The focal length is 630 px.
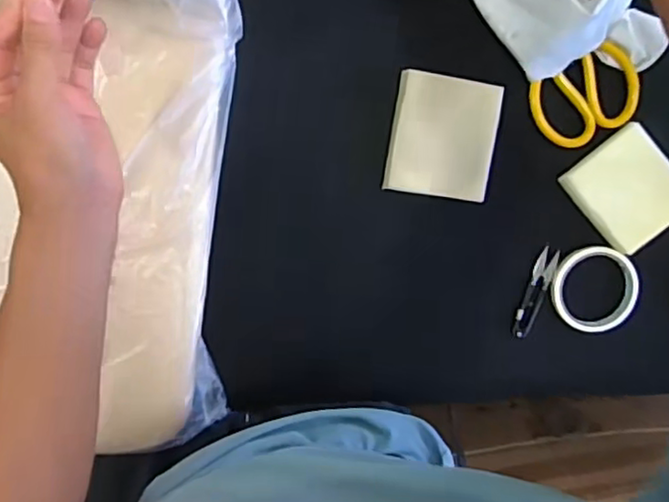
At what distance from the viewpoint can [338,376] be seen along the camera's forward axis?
70.0 centimetres

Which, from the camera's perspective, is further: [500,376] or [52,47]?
[500,376]

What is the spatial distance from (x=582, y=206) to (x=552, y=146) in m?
0.073

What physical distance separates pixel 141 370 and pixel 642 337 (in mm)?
480

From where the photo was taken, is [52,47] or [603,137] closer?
[52,47]

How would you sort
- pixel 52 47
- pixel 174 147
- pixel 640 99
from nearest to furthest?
pixel 52 47 → pixel 174 147 → pixel 640 99

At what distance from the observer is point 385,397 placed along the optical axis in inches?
27.46

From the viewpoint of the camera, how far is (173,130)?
55.2cm

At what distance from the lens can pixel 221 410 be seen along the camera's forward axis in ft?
2.103

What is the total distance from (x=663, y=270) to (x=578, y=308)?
9.5 cm

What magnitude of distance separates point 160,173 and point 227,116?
0.264 feet

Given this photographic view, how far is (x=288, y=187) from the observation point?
0.701 metres

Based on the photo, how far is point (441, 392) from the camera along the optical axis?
69.1cm

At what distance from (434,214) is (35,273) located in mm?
408

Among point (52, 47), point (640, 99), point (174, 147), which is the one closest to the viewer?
point (52, 47)

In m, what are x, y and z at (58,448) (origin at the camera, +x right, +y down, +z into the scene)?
(-0.170, 0.122, 0.400)

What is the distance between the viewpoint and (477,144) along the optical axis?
63.2cm

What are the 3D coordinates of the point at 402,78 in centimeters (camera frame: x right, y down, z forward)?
(7.0, -17.3, 62.9)

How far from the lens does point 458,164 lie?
0.636m

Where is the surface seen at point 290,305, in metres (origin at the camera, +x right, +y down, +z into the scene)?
(-0.047, 0.059, 0.703)

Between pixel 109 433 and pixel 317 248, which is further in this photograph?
pixel 317 248

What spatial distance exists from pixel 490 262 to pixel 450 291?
0.053m

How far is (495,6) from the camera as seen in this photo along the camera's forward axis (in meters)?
0.611
